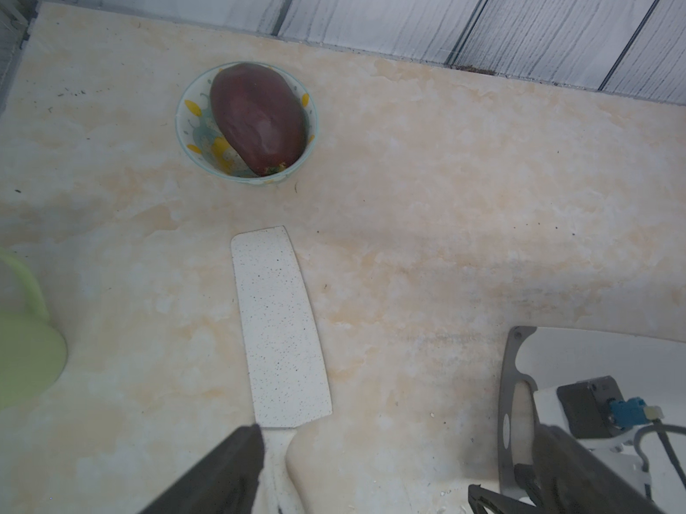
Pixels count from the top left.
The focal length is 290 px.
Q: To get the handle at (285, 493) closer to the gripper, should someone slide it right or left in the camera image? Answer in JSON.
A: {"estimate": "right"}
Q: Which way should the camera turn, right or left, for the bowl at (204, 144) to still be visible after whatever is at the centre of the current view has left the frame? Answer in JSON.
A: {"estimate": "left"}
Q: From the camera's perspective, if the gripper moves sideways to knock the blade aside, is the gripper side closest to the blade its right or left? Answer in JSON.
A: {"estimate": "left"}
